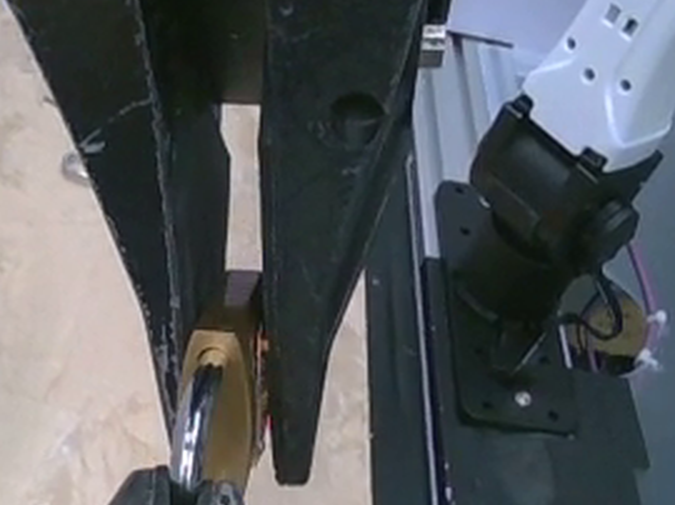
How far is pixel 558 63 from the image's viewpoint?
0.507 meters

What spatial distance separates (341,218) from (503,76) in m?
0.682

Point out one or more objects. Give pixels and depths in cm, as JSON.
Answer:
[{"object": "shackle", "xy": [193, 443], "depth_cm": 14.3}]

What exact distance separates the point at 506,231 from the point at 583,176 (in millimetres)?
76

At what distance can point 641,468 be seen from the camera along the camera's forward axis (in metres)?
0.562

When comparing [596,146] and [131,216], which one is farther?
[596,146]

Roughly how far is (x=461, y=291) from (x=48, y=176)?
268mm

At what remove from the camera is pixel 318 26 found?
135mm

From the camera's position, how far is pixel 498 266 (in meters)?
0.588

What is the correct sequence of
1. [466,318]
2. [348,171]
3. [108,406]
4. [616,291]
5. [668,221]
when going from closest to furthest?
[348,171]
[108,406]
[466,318]
[616,291]
[668,221]

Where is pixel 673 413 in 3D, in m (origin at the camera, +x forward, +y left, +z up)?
(0.600, -0.200, -0.098)

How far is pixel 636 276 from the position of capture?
677mm

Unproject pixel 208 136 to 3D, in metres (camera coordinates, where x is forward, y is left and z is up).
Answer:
(0.182, 0.024, 0.021)

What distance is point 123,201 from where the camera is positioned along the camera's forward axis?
0.157 meters

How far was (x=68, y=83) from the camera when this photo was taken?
0.144 metres

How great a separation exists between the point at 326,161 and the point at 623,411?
485mm

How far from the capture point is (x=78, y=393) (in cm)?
50.2

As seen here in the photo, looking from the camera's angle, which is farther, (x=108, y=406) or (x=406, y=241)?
(x=406, y=241)
